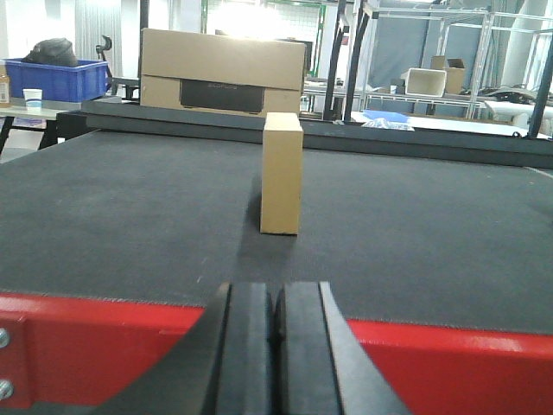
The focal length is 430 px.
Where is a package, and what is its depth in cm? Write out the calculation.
Pixel: (282, 172)
Endpoints: (262, 172), (302, 174)
Size in the image = sqrt((302 - 262)**2 + (174 - 172)**2) = 40 px
Actual size ~ 5.3 cm
Depth = focal length * actual size / size in the image = 430 * 5.3 / 40 = 57.0 cm
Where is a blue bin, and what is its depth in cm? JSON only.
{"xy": [57, 77], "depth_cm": 181.5}
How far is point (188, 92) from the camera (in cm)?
124.1
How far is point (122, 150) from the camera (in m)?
1.037
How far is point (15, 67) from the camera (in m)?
1.807
